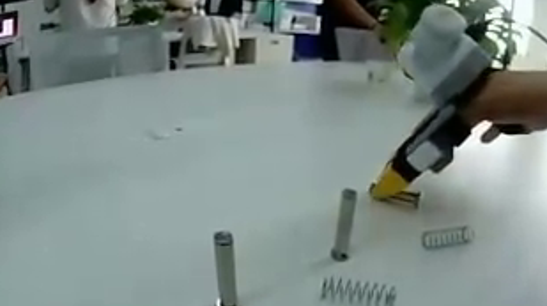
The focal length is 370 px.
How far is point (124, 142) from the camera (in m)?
0.53
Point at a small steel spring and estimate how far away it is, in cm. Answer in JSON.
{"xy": [377, 296], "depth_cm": 26.5}
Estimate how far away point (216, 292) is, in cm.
25.6
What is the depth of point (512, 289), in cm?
27.2
